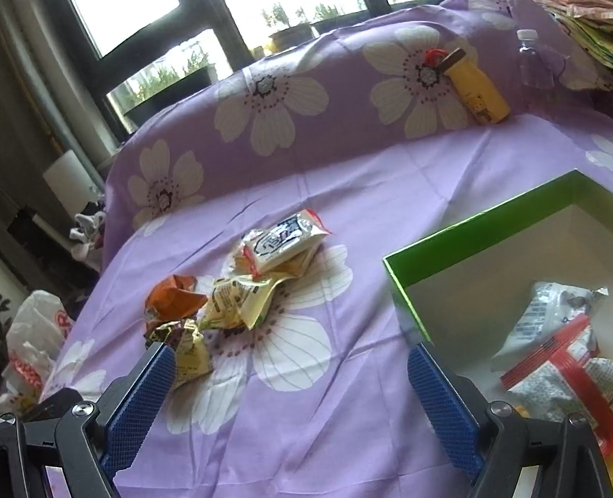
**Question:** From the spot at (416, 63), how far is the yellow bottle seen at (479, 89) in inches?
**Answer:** 4.8 inches

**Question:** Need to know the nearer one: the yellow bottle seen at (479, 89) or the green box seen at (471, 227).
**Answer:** the green box

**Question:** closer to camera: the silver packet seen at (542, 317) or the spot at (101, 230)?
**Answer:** the silver packet seen at (542, 317)

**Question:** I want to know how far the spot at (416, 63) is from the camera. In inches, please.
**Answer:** 18.1 inches

